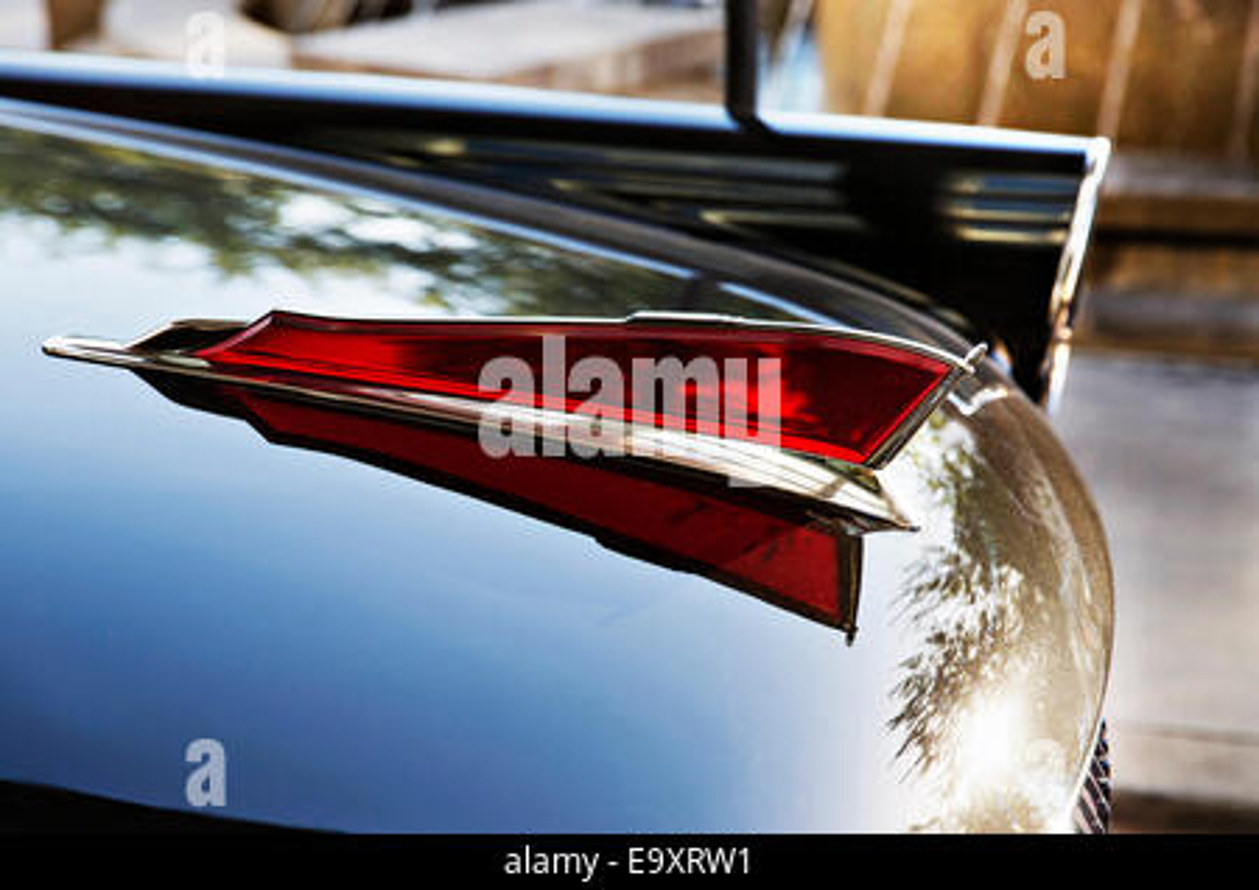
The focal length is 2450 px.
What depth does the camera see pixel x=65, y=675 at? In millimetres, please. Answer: Approximately 637 millimetres.
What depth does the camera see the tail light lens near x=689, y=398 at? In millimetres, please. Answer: Approximately 725 millimetres.
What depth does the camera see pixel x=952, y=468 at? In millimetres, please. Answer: Approximately 787 millimetres.
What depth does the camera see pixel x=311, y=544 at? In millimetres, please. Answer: Approximately 684 millimetres.
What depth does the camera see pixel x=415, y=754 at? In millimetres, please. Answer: Approximately 621 millimetres.
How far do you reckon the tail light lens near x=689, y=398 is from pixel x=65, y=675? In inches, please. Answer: Approximately 7.9 inches.
